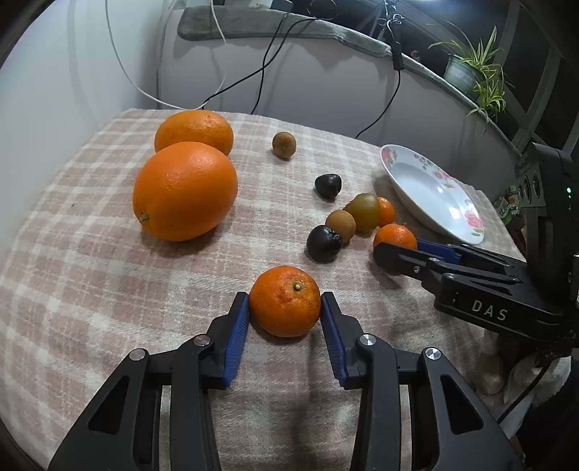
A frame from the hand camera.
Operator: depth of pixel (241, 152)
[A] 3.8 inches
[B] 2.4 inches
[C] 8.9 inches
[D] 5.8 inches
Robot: [C] 8.9 inches
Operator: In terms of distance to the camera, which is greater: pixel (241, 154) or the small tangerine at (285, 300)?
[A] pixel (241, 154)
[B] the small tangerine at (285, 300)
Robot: [A] pixel (241, 154)
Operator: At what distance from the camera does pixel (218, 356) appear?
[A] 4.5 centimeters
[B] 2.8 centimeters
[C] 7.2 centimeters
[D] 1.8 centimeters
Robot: [C] 7.2 centimeters
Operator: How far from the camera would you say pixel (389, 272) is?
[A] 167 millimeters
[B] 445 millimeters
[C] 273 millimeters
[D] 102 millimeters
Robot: [A] 167 millimeters
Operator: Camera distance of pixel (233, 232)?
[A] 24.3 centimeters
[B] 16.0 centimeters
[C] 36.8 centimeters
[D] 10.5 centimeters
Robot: [B] 16.0 centimeters
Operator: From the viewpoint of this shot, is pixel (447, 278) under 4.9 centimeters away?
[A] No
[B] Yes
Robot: [A] No
